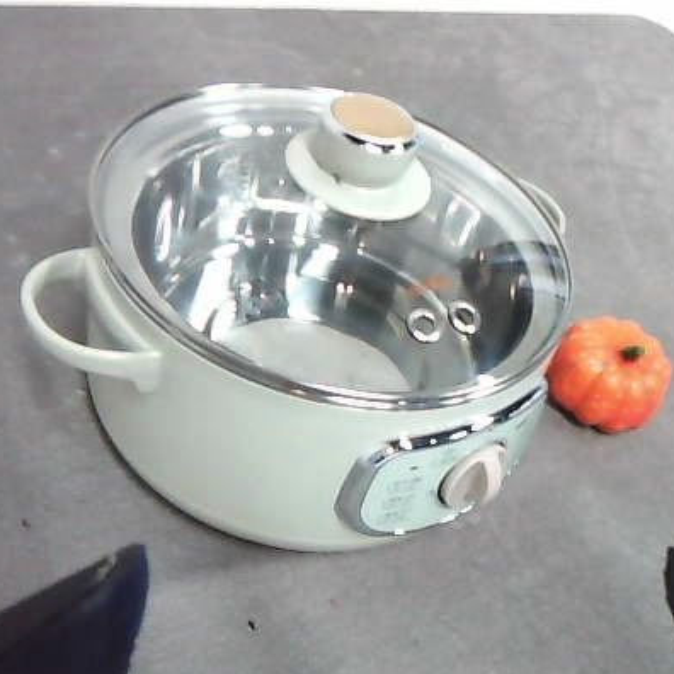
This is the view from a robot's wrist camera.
Quick sanity check: is the lid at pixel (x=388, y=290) closer than 30 inches to the end effector tips?
yes
Exercise: find the lateral displacement from the fingertips to the pumpkin. In inches, please.
5.1 inches to the right
If the hand keeps moving straight where it points, how far until the fingertips are level with the pumpkin, in inches?
14.5 inches
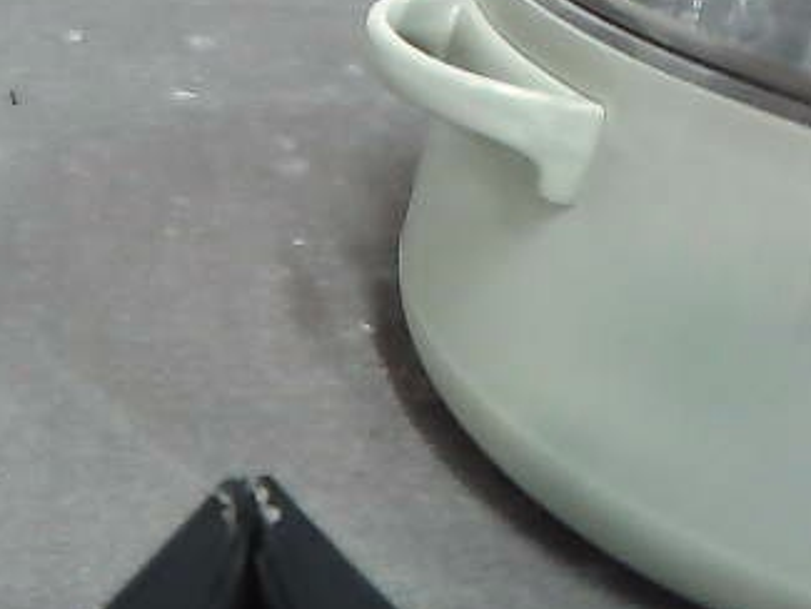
Quick sanity check: is the pot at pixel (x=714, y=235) closer than 10 inches to the end effector tips?
yes
